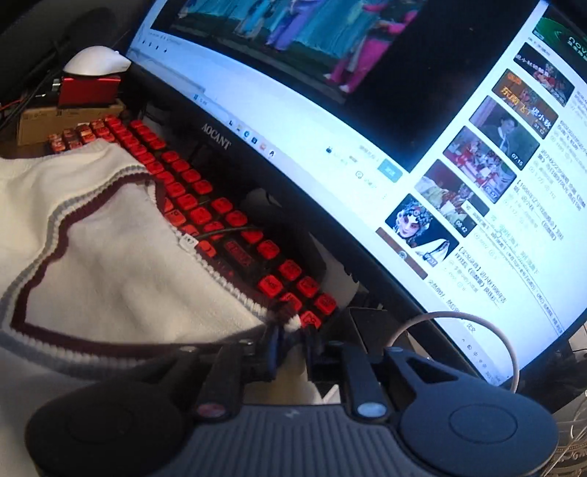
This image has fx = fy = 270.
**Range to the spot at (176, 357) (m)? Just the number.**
0.08

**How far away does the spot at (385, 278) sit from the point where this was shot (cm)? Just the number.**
17

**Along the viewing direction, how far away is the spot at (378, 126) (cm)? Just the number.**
15

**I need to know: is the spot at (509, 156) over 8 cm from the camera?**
Yep

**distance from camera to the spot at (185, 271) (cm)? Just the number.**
16

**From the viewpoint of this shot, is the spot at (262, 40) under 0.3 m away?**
Yep

